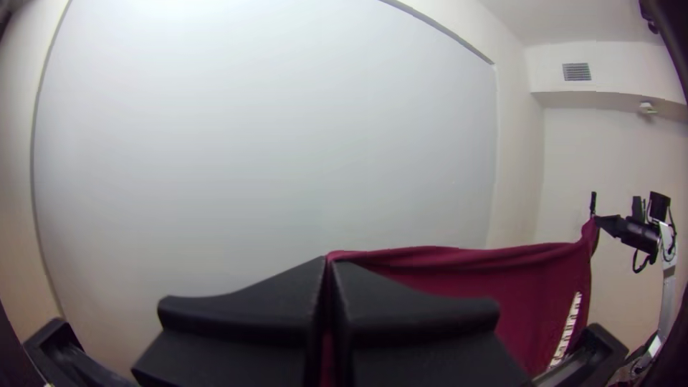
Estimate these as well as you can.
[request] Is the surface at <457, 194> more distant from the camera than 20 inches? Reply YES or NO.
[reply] YES
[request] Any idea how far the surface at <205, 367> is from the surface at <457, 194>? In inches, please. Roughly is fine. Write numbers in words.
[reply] Forty-one inches
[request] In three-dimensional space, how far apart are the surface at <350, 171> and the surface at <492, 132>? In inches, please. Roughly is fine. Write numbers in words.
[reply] Thirty-two inches
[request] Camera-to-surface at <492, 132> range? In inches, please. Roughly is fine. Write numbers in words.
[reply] Thirty-eight inches
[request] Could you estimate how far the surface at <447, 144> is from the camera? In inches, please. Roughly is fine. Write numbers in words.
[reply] Thirty-three inches
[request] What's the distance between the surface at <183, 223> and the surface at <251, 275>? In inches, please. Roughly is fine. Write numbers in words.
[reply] Nine inches
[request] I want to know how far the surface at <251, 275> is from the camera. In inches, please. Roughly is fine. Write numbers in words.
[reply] Twenty-five inches
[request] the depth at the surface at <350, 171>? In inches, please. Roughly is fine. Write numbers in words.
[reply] Twenty-eight inches
